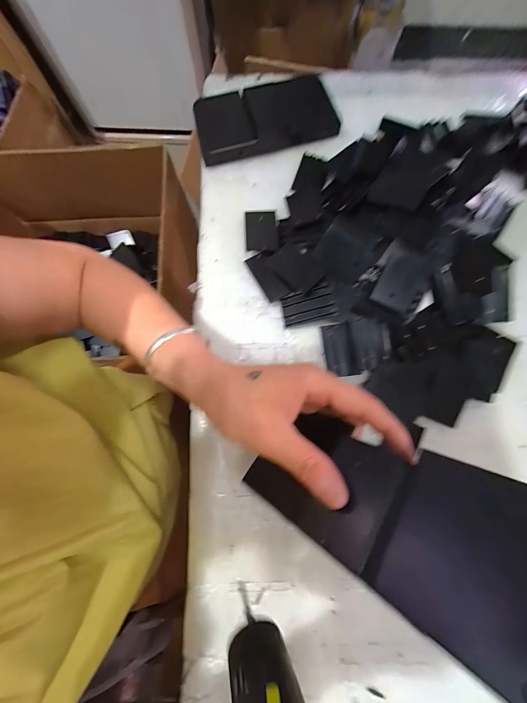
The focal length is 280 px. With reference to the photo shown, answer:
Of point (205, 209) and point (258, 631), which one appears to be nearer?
point (258, 631)

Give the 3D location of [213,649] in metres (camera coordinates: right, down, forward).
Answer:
(-0.043, 0.254, 0.240)

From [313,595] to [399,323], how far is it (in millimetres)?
262

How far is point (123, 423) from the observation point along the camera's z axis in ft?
1.022

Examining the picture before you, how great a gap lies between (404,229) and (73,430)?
1.121 feet

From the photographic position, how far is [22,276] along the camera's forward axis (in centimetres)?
20.3

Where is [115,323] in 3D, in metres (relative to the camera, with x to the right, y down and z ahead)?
(-0.124, -0.024, 0.236)

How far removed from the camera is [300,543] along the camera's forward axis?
0.257 m

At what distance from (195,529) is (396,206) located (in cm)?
36.8

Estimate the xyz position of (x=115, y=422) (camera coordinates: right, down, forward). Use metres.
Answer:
(-0.159, 0.076, 0.302)

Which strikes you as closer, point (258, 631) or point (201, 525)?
point (258, 631)

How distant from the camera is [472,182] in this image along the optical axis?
0.983ft

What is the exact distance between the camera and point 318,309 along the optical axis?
0.283 m

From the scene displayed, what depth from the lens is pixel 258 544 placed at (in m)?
0.256

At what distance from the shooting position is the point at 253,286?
0.305 metres

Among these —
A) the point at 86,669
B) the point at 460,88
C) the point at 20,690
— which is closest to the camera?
the point at 20,690

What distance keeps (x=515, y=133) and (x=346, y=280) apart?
254 mm

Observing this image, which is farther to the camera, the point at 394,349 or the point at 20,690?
the point at 394,349

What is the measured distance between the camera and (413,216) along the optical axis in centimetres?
27.6

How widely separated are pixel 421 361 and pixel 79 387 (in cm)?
34.5

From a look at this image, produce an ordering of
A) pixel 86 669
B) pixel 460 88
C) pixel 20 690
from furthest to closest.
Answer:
pixel 460 88 → pixel 86 669 → pixel 20 690

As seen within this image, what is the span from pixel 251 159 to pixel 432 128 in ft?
0.744

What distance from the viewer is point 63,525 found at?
0.589ft
